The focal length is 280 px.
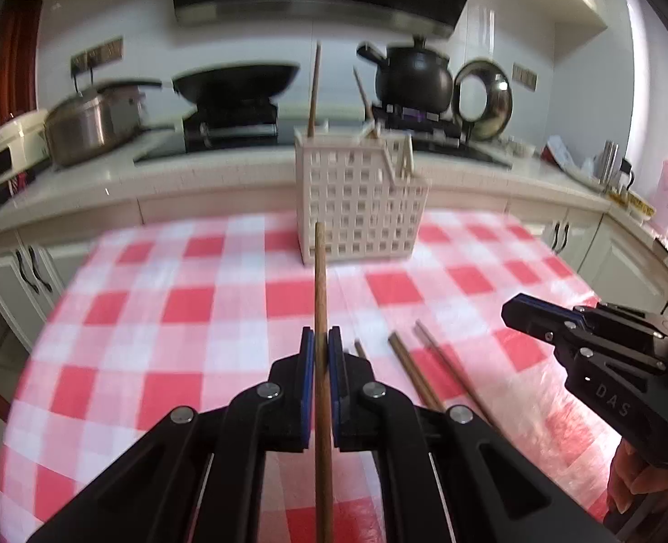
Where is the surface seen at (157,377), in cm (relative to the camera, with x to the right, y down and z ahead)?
(-14.9, 9.1, 19.2)

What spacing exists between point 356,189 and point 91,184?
16.58 inches

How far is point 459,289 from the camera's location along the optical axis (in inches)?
12.39

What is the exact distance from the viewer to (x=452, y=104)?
0.724 meters

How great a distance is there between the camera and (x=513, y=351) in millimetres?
240

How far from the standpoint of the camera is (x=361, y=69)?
0.783 metres

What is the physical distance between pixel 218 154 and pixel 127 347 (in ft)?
1.068

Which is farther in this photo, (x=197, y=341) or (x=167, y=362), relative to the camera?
(x=197, y=341)

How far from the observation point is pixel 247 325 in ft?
0.826

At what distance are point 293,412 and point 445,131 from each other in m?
0.730

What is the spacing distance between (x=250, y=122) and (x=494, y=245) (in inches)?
21.23

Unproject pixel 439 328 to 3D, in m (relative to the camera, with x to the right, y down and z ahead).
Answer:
(0.106, 0.057, 0.264)

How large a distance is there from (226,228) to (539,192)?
653 millimetres

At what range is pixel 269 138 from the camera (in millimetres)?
488

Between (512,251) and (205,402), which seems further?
(512,251)

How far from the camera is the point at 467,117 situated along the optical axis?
770 mm

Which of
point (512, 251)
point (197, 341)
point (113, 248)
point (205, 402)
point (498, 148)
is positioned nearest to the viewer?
point (205, 402)

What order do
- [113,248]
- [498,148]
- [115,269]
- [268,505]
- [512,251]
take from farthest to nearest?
[498,148] > [512,251] > [113,248] > [115,269] > [268,505]

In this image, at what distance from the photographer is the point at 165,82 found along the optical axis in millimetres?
655

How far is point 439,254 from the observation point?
0.374 meters

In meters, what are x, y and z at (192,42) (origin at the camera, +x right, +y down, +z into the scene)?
(-0.453, -0.749, 0.596)

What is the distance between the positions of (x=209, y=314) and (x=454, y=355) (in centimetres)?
24.1

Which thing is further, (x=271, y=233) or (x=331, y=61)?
(x=331, y=61)
